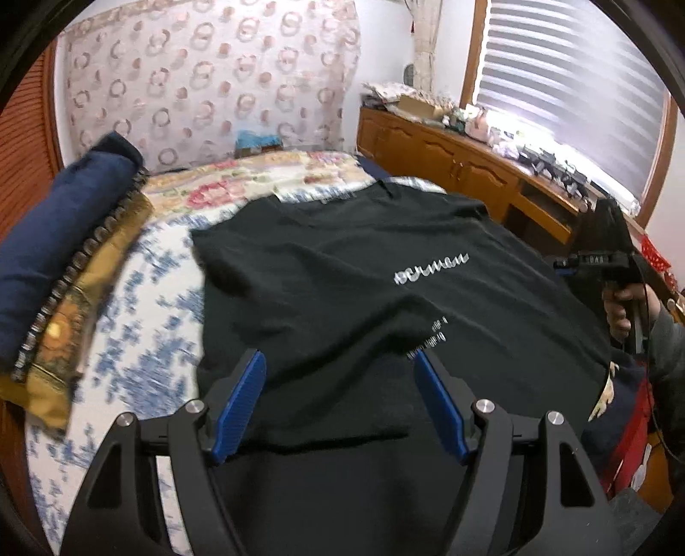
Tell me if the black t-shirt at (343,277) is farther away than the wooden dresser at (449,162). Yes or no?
No
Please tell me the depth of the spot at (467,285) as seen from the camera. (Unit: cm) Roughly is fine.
26 centimetres
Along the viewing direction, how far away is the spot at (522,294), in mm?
257 millimetres
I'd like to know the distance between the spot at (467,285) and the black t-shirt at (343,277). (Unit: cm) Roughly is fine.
14 centimetres
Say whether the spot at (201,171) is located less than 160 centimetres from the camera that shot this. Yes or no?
Yes
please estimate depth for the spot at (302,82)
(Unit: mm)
1566 millimetres
